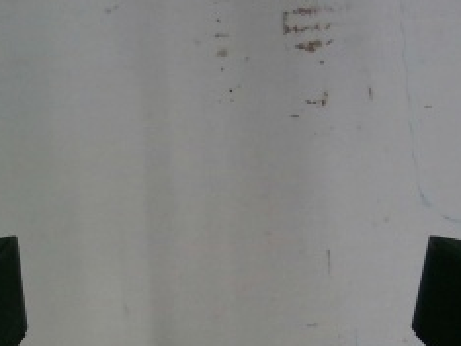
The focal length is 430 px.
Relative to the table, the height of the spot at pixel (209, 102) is 0.000 m.
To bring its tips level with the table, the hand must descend 0.137 m.
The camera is 0.247 m above the table.
